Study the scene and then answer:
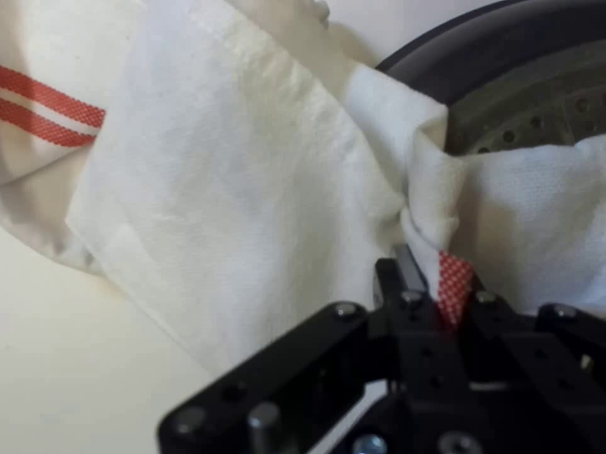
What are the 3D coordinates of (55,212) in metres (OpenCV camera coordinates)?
(-0.128, -0.008, 0.251)

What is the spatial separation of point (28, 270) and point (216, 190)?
0.500ft

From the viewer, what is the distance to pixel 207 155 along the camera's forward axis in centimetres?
17.2

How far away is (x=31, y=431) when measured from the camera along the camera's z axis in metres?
0.27

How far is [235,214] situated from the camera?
0.573 ft

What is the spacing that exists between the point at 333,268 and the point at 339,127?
5.3cm

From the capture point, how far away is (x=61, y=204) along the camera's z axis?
251 mm

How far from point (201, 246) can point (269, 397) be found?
97 millimetres

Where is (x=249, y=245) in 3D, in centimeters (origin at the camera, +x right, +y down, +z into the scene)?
(-2.0, 0.7, 17.3)

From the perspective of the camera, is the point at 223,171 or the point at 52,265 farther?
the point at 52,265

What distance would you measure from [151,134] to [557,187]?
0.484 ft

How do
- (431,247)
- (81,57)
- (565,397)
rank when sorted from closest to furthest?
(565,397) → (431,247) → (81,57)

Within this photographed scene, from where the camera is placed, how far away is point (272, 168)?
0.561 feet

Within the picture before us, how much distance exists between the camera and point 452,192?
153mm

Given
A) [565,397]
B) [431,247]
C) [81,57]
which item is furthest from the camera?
[81,57]

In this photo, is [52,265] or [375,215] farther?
[52,265]

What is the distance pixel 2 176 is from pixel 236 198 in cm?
14.1

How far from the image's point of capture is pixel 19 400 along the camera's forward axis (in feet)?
0.89

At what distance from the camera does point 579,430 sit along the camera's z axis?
0.07m

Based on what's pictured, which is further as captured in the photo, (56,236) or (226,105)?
(56,236)

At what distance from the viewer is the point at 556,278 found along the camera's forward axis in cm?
16.5

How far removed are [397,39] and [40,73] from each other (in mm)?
179

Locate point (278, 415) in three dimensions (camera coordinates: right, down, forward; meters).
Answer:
(-0.005, 0.036, 0.088)
